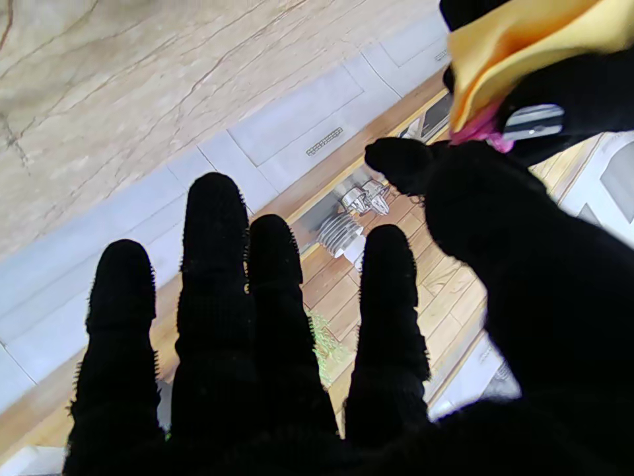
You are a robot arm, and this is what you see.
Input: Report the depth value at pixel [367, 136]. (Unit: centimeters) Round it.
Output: Maybe 58 cm.
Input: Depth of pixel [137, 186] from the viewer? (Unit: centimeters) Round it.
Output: Pixel [137, 186] sits about 42 cm away.
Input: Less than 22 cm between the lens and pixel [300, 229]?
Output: no
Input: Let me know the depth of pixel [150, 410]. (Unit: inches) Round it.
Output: It's 4 in away.
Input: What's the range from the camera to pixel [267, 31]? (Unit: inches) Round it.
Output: Around 12 in.
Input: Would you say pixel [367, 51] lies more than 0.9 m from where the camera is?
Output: no
